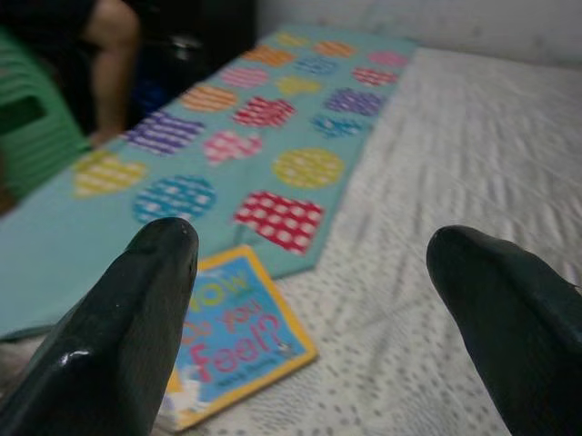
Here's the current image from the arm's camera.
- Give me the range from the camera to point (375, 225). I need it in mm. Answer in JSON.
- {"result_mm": 597}
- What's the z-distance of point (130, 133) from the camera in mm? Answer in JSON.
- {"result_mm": 780}
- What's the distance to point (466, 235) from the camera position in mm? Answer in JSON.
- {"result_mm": 91}
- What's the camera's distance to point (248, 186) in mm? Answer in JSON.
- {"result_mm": 659}
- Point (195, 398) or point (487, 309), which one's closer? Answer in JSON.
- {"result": "point (487, 309)"}
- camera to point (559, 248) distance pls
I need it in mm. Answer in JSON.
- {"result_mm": 568}
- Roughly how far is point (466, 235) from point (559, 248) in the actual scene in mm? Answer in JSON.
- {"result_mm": 608}
